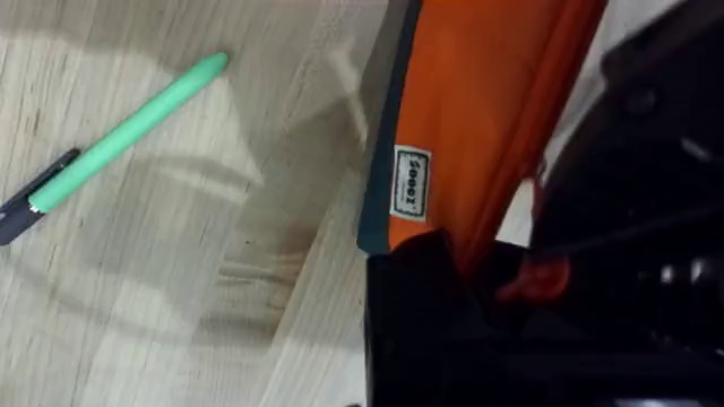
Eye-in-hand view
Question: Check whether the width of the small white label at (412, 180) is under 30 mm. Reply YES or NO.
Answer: YES

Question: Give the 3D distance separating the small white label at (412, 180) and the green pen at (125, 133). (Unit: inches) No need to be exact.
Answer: Roughly 5 in in a straight line.

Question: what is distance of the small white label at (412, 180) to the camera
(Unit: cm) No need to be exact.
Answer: Estimated at 20 cm.

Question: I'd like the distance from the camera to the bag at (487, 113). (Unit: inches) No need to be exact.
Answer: About 7 in from the camera.

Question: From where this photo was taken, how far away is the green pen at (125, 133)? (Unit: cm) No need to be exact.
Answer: Its depth is about 20 cm.

